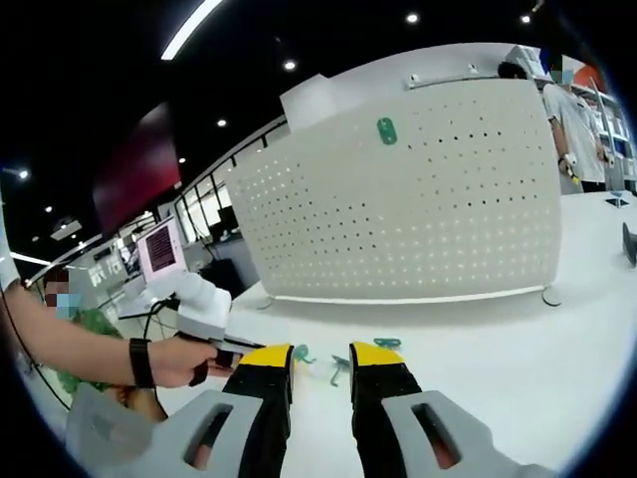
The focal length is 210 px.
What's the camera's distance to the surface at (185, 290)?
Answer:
It's about 8.2 in away.
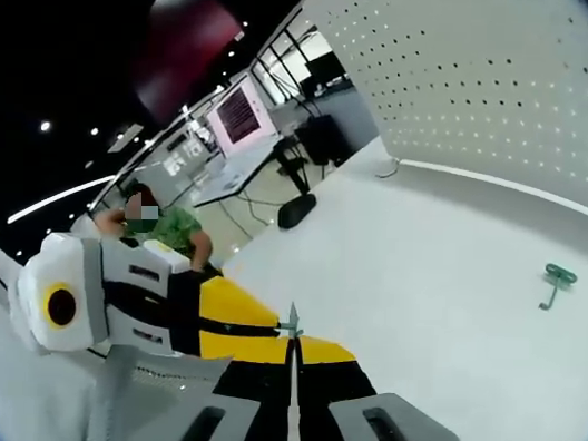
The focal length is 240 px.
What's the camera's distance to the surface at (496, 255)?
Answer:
It's about 7.4 in away.
